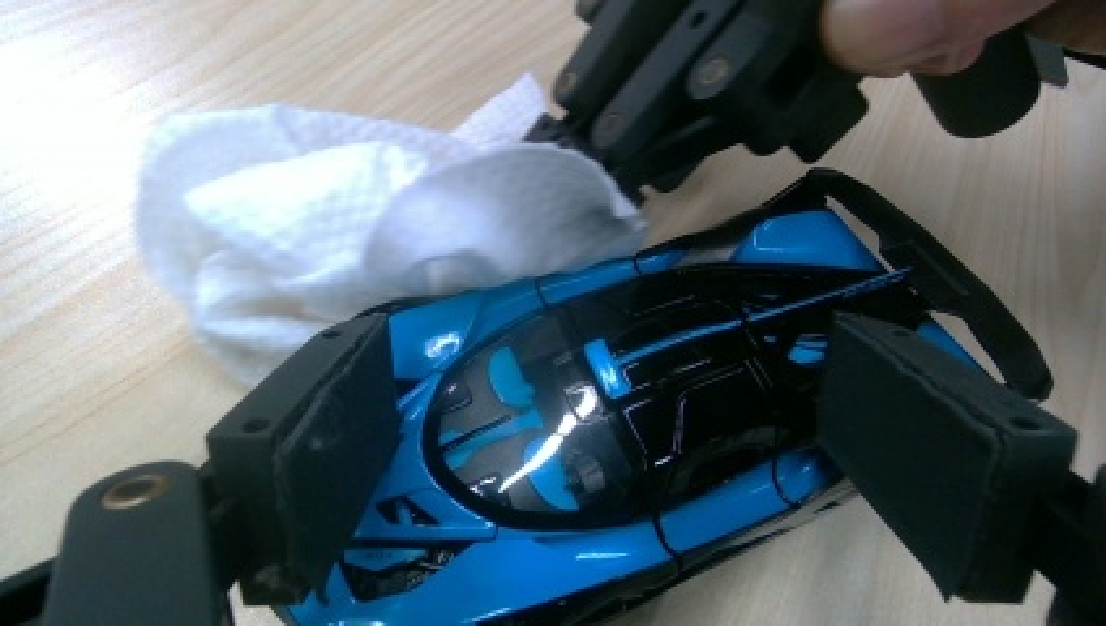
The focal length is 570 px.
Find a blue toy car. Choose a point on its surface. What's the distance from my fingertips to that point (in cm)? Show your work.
Where the fingertips would meet: at (601, 350), depth ≈ 11.4 cm
Blue toy car: at (609, 457), depth ≈ 9.5 cm
Forward = object depth − fingertip depth = 9.5 − 11.4 = -1.9 cm
Right of the fingertips ≈ 0.0 cm
Down from the fingertips ≈ 1.7 cm
Total distance = √(forward² + right² + down²) = √((-1.9)² + 0.0² + 1.7²) = 2.5 cm
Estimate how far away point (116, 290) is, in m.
0.136
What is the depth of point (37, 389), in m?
0.119
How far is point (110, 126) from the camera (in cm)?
17.0
